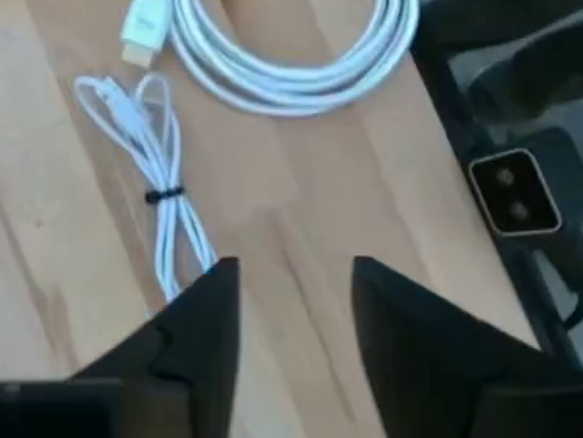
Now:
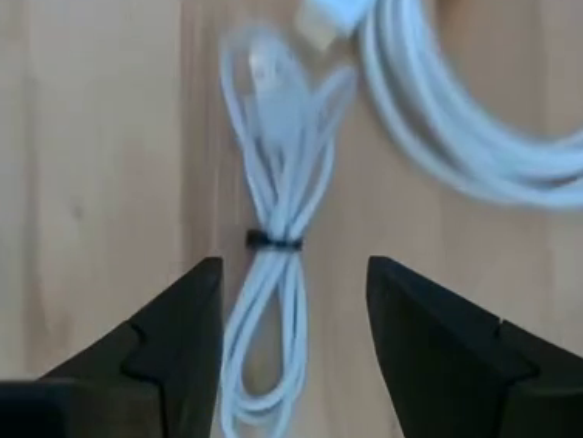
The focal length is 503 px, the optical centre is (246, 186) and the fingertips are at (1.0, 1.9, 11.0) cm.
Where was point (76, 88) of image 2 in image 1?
[7, 148]
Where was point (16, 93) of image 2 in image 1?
out of view
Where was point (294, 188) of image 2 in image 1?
[158, 157]
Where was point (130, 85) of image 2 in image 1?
[39, 133]
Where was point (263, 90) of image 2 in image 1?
[112, 106]
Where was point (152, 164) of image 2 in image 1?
[73, 176]
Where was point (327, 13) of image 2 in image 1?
[138, 42]
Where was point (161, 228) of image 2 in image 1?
[95, 215]
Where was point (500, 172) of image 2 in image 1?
[305, 92]
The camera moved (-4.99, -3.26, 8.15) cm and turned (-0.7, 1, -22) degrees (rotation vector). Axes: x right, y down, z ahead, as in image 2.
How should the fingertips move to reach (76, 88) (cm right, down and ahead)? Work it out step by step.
Same point in image 1: (7, 148)
Lens distortion: small
Corrected for the turn = (7, 148) rotated by (0.7, -1, 22) degrees = (29, 52)
Disparity in x = 29 - 76 = -47 px
Pixels from centre = 29 - 246 = -217 px
Depth = (focal length * move right - pixels from centre * move ahead) / disparity = (503 * (-4.99) - (-217) * 8.15) / (-47) = (-2509.97 - (-1768.55)) / (-47) = -741.42 / (-47) = 15.8 cm
Right of the camera = (x - centre x) * depth / focal length = (76 - 246) * 15.8 / 503 = -5.3 cm
Down from the camera = (y - centre y) * depth / focal length = (88 - 186) * 15.8 / 503 = -3.1 cm
Offset = (right, down, depth) - fingertips = (-5.3, -3.1, 15.8) - (1.0, 1.9, 11.0) = (-6.3, -5.0, 4.8) cm
If I closed now, would that point be between the fingertips? no
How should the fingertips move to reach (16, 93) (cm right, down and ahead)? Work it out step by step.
Same point in image 1: out of view, so can't triangulate
Depth by eye ≈ 15.4 cm
Right of the camera = (x - centre x) * depth / focal length = (16 - 246) * 15.4 / 503 = -7.0 cm
Down from the camera = (y - centre y) * depth / focal length = (93 - 186) * 15.4 / 503 = -2.8 cm
Offset = (right, down, depth) - fingertips = (-7.0, -2.8, 15.4) - (1.0, 1.9, 11.0) = (-8.0, -4.7, 4.4) cm
If I closed now, would that point be between the fingertips? no
